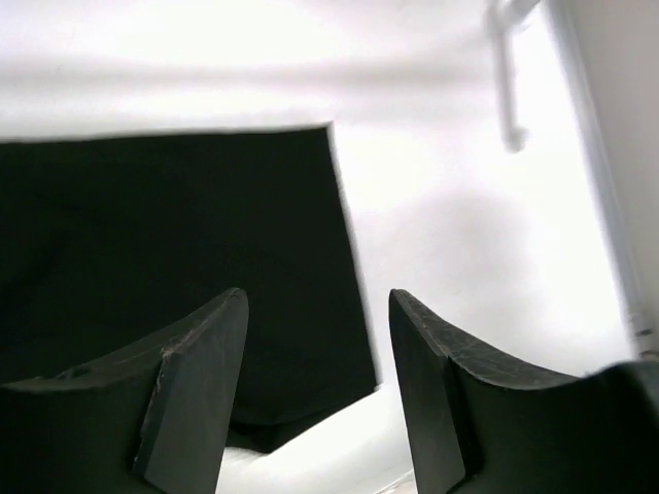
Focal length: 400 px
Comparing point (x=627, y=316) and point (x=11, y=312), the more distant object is point (x=627, y=316).
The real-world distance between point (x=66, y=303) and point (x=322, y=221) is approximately 23.8 cm.
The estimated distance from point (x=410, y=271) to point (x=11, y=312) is 36.7 cm.
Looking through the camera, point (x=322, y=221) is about 42.2 cm away.
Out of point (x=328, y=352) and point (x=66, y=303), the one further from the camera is point (x=328, y=352).
